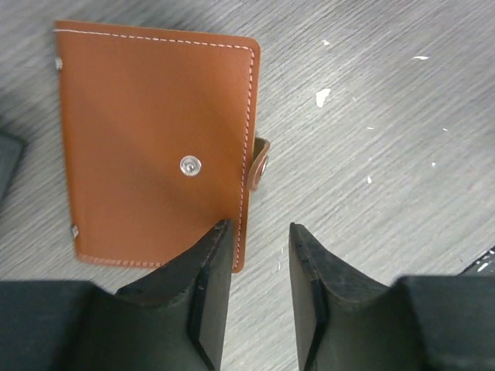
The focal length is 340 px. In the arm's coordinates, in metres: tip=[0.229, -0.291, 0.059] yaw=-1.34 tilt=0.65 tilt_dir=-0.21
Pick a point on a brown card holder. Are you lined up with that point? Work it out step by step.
Brown card holder: at (165, 152)
Where the gripper would land if it went straight down: (247, 213)
Error right in the image ≈ -0.037 m
Error up in the image ≈ 0.032 m
Image right, in the arm's axes = (cos(yaw), sin(yaw)) = (cos(-1.34), sin(-1.34)) = (0.229, -0.973)
Image up, in the arm's axes = (-sin(yaw), cos(yaw)) = (0.973, 0.229)
Move = error right × image right + error up × image up = -0.037 × (0.229, -0.973) + 0.032 × (0.973, 0.229) = (0.023, 0.043) m
New position = tip + move = (0.229, -0.291) + (0.023, 0.043) = (0.252, -0.248) m
Length of the move = √(0.023² + 0.043²) = 0.049 m
Lined up (within 0.02 m)? 0.049 ≥ 0.02, so no
